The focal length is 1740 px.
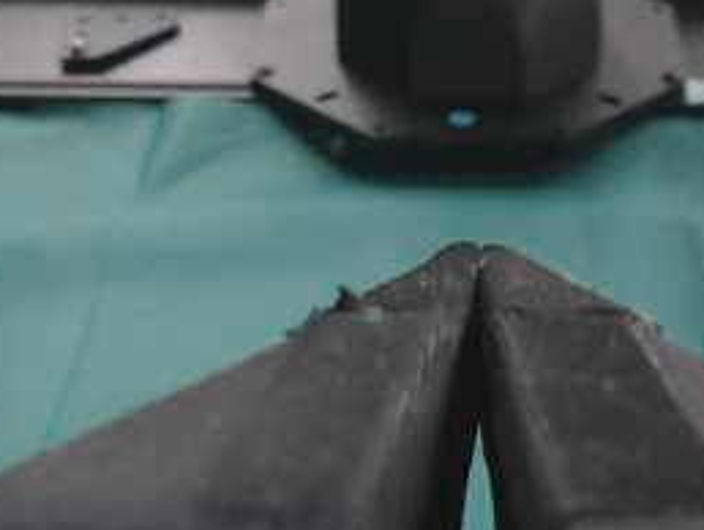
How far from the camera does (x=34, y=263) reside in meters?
0.638

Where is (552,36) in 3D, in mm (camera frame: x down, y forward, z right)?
(-92, 695, 81)

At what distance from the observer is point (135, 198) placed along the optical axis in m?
0.677

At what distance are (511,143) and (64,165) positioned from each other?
0.583 ft

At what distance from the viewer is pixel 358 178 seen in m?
0.692

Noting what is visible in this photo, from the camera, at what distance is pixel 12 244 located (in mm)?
649

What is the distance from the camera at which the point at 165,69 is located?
77.0 centimetres

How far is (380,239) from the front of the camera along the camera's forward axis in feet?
2.151

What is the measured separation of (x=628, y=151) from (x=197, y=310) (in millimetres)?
202

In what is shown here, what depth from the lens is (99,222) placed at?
2.174 ft

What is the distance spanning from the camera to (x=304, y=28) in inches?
30.08

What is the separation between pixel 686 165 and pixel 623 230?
5.8 centimetres

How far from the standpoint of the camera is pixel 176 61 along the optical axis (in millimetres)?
775

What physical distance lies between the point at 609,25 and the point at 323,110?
0.150 metres

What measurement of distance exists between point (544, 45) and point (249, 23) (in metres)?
0.171

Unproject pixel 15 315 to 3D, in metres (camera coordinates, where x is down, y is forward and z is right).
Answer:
(0.017, 0.612, -0.117)

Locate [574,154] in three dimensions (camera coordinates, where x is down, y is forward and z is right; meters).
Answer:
(-0.045, 0.700, 0.090)
